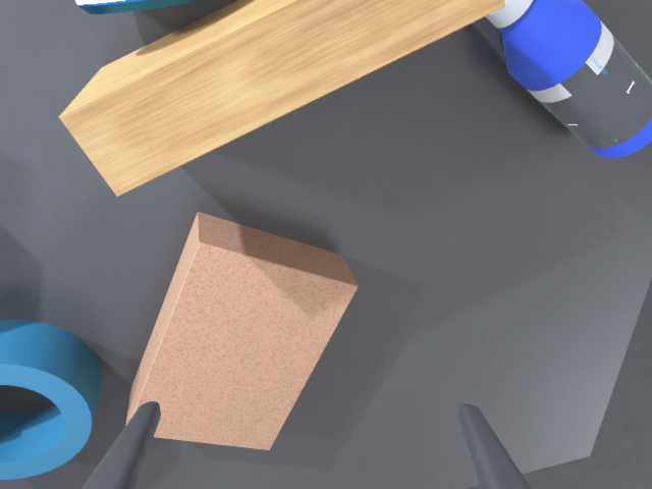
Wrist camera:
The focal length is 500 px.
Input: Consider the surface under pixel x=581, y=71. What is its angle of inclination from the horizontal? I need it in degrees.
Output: 14
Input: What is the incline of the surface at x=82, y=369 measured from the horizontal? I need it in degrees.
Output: 90
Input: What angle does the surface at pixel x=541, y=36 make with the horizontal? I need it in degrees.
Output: 33
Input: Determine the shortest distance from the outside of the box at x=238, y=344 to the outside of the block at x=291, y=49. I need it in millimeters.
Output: 70
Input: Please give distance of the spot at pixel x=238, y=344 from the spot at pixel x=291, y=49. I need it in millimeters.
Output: 226
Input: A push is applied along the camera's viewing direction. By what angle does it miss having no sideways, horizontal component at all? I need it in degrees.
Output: 32
